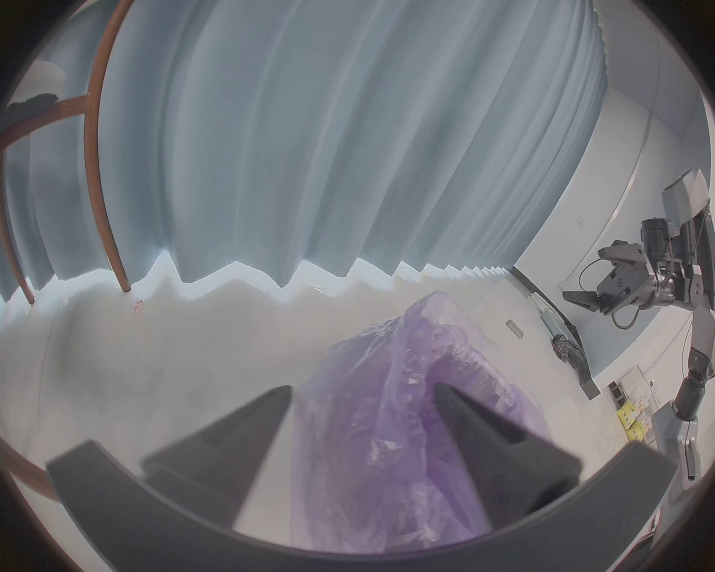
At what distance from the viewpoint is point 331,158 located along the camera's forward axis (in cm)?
38.1

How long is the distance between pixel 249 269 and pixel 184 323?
0.217 meters

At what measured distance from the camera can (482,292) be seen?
1011 mm

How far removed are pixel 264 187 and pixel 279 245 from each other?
12.1 centimetres

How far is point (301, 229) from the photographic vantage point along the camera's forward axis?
39.0 centimetres

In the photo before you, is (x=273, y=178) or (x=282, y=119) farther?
(x=273, y=178)

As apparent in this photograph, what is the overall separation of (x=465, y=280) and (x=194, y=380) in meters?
1.192

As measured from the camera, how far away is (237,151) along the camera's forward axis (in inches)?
11.19

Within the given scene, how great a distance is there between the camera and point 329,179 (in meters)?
0.422

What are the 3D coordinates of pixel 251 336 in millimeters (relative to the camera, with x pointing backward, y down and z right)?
(-354, 98, -210)

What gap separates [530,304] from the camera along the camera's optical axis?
1.342m

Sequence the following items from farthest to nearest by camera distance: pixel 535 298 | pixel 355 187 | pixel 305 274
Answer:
pixel 535 298
pixel 305 274
pixel 355 187

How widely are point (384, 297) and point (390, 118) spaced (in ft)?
1.574

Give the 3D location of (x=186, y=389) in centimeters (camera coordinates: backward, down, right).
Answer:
(-23.0, 16.4, -27.4)

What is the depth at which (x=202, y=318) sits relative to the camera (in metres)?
0.331

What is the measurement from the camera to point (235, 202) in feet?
1.172

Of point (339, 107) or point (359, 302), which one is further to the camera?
point (359, 302)

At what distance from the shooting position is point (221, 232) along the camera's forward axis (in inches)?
14.35

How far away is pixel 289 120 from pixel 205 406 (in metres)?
0.484

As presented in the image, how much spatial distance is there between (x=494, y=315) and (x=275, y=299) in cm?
98.6

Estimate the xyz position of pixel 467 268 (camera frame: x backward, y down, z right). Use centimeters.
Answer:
(-121.2, -11.7, 73.6)

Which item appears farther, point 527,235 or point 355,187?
point 527,235

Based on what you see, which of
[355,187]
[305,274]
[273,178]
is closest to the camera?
[273,178]
